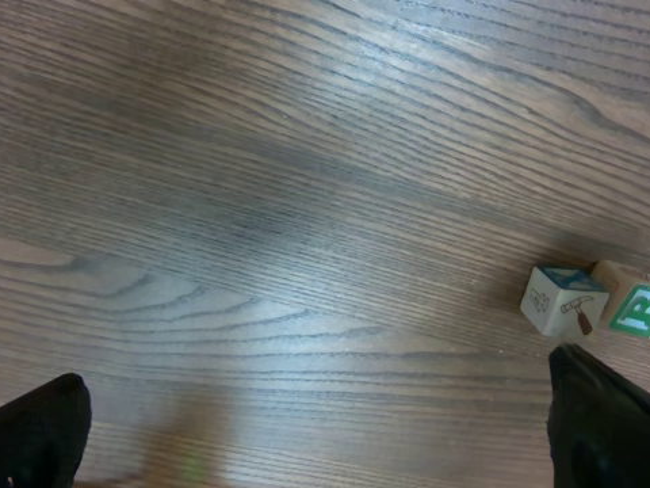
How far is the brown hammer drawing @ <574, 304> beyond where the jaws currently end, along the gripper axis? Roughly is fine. About 5 inches
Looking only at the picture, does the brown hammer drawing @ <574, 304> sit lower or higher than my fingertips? Higher
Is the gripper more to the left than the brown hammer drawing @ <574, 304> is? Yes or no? Yes
